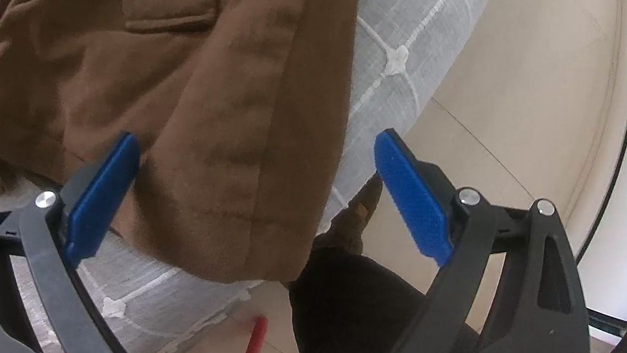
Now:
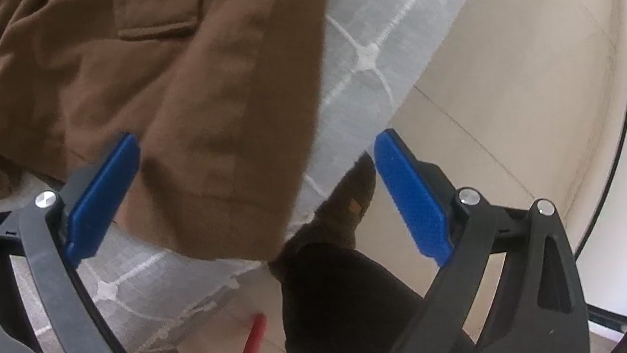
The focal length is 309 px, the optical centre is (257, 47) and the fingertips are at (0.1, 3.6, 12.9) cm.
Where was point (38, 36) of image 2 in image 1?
[37, 24]
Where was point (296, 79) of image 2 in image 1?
[327, 83]
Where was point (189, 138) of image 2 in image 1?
[207, 145]
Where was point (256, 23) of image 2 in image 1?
[285, 20]
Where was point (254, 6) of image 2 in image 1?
[282, 1]
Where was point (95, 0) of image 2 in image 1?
out of view
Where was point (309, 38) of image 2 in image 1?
[340, 39]
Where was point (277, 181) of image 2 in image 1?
[305, 195]
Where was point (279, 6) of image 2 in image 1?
[310, 2]
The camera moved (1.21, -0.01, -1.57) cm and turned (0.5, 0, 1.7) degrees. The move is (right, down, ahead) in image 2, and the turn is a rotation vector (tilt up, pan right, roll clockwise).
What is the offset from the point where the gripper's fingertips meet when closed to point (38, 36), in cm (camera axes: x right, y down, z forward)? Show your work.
Same point in image 1: (37, 24)
Lens distortion: too large to triangulate
Depth by eye ≈ 17.6 cm
Right of the camera ≈ -15.4 cm
Down from the camera ≈ -0.7 cm
From the fingertips = (right, down, depth) − fingertips = (-15.4, -0.7, 17.6) − (0.1, 3.6, 12.9) = (-15.5, -4.3, 4.7) cm
Between the fingers? no
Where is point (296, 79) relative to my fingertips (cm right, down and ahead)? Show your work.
Same point in image 1: (327, 83)
Lens distortion: small
Without the rotation = (327, 83) rotated by (-0.5, 0, -1.7) degrees = (328, 84)
Disparity in x = 328 − 296 = 32 px
Pixels from centre = 328 − 257 = 71 px
Depth = (focal length × move right − pixels from centre × move ahead) / disparity = (309 × 1.21 − 71 × (-1.57)) / 32 = (373.89 − (-111.47)) / 32 = 485.36 / 32 = 15.2 cm
Right of the camera = (x − centre x) × depth / focal length = (296 − 257) × 15.2 / 309 = 1.9 cm
Down from the camera = (y − centre y) × depth / focal length = (79 − 47) × 15.2 / 309 = 1.6 cm
From the fingertips = (right, down, depth) − fingertips = (1.9, 1.6, 15.2) − (0.1, 3.6, 12.9) = (1.8, -2.0, 2.3) cm
Between the fingers? no
